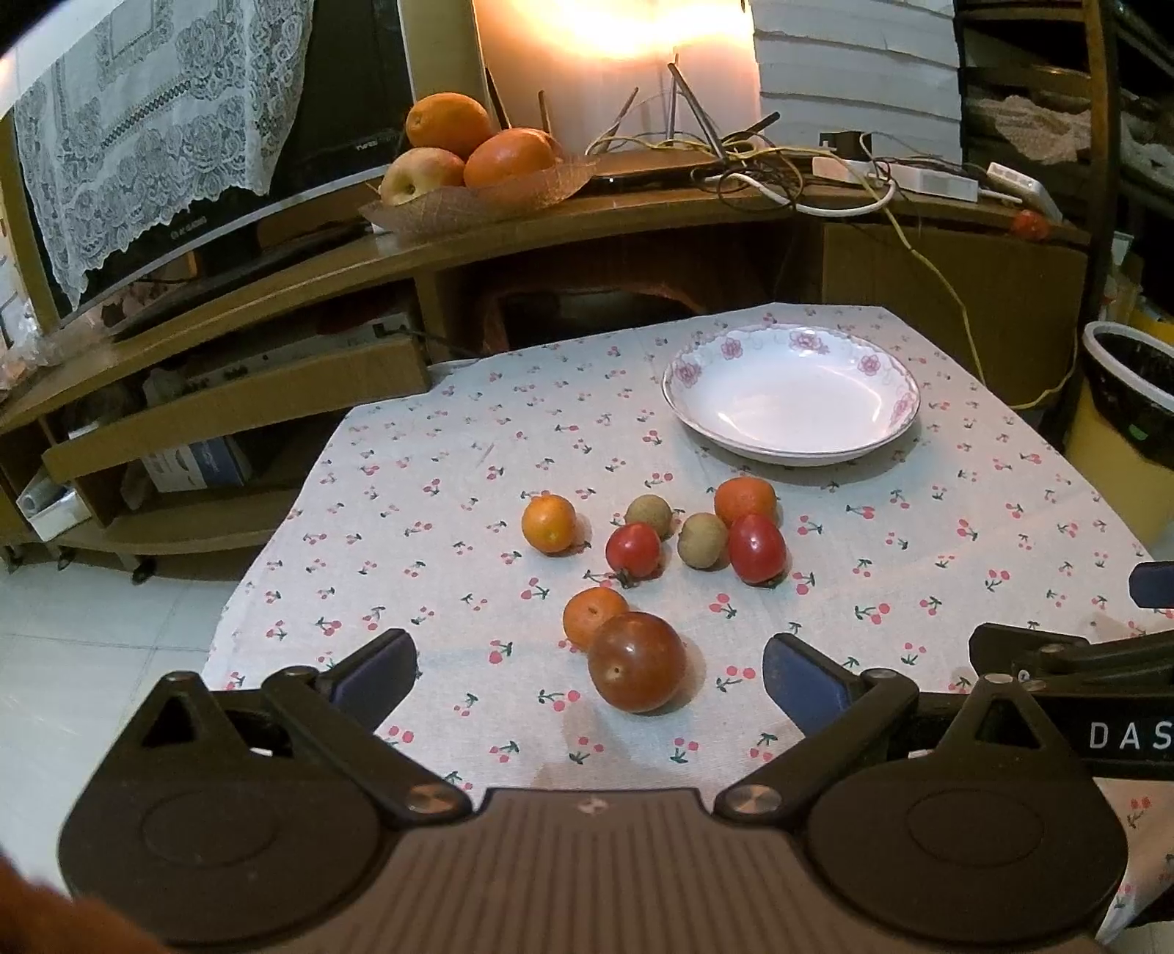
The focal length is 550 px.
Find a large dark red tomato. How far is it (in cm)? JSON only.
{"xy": [636, 663], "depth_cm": 20.5}
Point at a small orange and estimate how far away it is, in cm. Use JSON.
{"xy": [593, 615], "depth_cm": 24.0}
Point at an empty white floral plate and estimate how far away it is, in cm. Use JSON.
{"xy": [791, 392], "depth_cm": 38.5}
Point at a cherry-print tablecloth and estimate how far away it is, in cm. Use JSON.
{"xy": [439, 514], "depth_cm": 34.8}
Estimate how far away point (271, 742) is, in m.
0.078
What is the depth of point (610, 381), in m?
0.450
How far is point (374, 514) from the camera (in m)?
0.354
